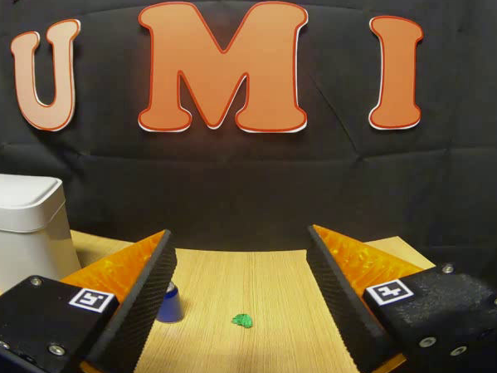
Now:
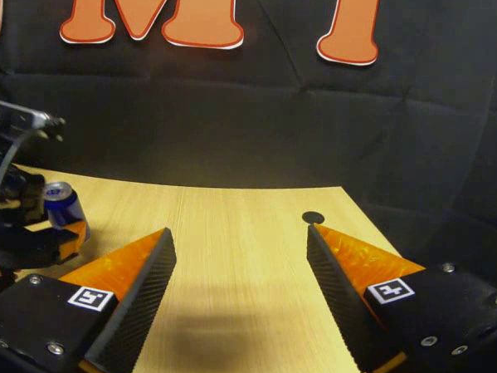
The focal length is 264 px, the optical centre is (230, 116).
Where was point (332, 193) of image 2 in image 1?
[390, 242]
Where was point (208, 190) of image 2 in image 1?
[280, 255]
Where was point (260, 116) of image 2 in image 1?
[326, 186]
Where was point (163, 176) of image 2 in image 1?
[238, 245]
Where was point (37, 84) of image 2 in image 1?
[115, 166]
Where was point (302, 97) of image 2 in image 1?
[361, 164]
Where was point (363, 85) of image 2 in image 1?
[411, 144]
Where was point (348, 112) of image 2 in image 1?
[401, 171]
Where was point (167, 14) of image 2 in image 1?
[238, 104]
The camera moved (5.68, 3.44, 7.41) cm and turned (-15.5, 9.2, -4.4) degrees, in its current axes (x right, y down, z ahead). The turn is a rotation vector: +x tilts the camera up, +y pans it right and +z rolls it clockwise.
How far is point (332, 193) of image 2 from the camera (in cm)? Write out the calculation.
Match in image 1: (390, 242)
Lens distortion: too large to triangulate
Estimated depth ≈ 66.9 cm
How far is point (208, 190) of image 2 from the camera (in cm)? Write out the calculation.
Match in image 1: (280, 255)
Lens distortion: too large to triangulate
Estimated depth ≈ 65.1 cm
